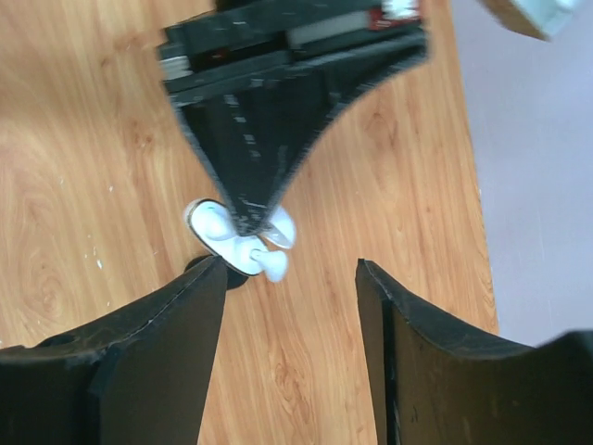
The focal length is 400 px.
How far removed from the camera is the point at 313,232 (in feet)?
1.514

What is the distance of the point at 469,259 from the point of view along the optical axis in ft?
1.842

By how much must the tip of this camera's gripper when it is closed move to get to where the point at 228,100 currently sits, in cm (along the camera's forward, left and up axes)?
(0.7, 2.5, 6.5)

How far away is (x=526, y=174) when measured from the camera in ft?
1.622

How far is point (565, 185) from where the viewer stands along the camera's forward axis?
0.452 m

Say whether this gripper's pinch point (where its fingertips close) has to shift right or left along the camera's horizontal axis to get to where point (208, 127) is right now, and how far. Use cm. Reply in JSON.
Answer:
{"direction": "left", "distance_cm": 3.5}

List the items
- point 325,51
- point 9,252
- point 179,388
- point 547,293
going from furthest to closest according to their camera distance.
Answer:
1. point 547,293
2. point 9,252
3. point 325,51
4. point 179,388

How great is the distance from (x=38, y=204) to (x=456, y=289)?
19.93 inches

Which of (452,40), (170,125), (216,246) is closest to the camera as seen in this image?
(216,246)

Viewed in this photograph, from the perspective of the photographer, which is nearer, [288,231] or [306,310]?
[288,231]

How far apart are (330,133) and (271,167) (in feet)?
0.986

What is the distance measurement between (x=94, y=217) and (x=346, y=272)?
0.278 m

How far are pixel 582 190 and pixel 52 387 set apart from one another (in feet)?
1.726

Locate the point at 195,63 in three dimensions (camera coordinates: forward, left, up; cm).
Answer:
(14.2, 3.6, 5.7)

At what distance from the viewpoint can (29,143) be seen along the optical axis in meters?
0.348

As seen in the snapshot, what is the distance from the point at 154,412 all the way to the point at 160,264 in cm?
33.0

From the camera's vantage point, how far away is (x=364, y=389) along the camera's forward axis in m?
0.495

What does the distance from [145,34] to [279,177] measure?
28.9 centimetres

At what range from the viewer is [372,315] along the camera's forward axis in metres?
0.116

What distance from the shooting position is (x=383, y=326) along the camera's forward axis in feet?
0.320

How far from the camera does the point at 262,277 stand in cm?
43.7

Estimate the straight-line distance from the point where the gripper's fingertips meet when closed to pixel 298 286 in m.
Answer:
0.311

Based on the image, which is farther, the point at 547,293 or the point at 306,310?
the point at 547,293

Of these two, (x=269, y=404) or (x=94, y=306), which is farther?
(x=269, y=404)

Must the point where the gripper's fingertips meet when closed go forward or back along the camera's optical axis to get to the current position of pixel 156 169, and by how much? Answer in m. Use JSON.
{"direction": "forward", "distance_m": 0.241}

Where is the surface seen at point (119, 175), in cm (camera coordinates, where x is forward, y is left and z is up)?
(37.8, 16.6, 4.4)

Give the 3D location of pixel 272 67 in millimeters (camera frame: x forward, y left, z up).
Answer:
(144, 8, 56)
